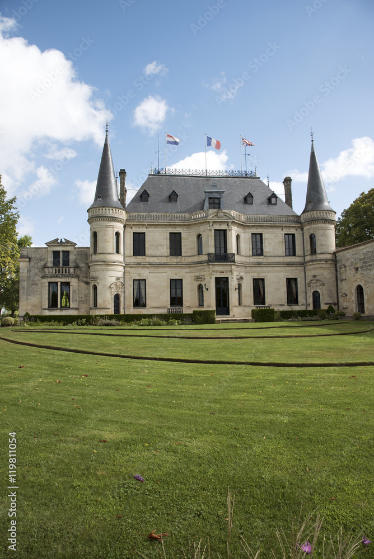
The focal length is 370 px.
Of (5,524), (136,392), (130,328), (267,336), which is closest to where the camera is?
(5,524)

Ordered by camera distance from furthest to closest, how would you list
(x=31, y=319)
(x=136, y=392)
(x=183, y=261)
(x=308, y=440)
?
(x=183, y=261), (x=31, y=319), (x=136, y=392), (x=308, y=440)

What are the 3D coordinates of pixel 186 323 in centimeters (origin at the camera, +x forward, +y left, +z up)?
(2869, 7, -347)

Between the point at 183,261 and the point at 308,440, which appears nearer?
the point at 308,440

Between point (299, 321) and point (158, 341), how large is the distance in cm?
1671

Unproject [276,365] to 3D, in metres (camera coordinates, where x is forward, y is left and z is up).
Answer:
(10.18, -2.47, -2.38)

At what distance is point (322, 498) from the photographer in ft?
11.7

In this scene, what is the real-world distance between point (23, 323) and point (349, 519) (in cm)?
3137

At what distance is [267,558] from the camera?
291 centimetres

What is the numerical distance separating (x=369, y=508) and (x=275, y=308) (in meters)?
35.3

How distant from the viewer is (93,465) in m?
4.21

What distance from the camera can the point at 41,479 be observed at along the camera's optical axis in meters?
3.92

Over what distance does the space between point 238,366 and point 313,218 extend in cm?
3133

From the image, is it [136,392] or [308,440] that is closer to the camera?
[308,440]

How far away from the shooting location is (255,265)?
3844 cm

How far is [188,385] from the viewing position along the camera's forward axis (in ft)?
25.6

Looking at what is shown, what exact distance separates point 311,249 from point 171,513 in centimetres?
3772

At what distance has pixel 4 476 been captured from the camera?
402cm

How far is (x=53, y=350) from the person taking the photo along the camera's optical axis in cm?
1313

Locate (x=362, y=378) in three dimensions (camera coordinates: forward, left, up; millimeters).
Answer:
(8336, -3977, -2252)

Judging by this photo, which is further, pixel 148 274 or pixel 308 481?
pixel 148 274

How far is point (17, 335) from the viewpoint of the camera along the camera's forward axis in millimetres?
18828

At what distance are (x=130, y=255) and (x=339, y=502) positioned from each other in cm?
3429
